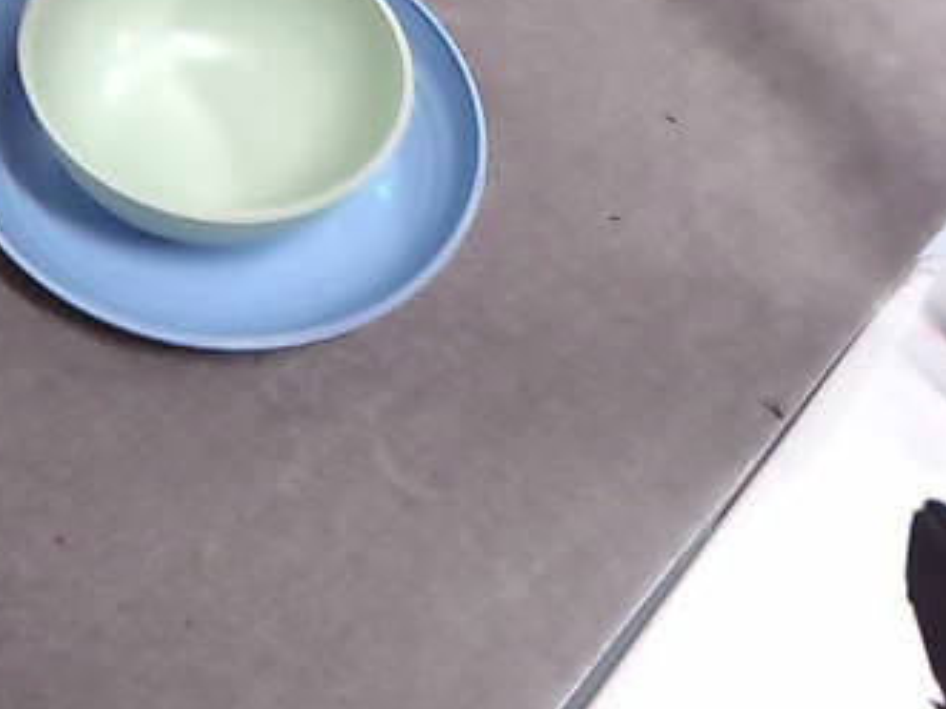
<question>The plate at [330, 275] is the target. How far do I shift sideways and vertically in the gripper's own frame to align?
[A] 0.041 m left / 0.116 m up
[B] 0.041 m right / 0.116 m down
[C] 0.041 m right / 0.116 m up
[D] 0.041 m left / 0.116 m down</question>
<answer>D</answer>
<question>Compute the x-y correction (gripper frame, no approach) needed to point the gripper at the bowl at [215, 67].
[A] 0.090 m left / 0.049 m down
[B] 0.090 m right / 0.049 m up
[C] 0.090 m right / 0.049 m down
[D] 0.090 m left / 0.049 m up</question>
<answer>A</answer>
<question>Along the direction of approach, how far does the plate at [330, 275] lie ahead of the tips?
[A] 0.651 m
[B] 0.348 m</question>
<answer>B</answer>
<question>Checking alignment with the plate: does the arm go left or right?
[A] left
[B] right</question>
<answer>A</answer>
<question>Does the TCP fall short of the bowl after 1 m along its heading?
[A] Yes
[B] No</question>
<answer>B</answer>
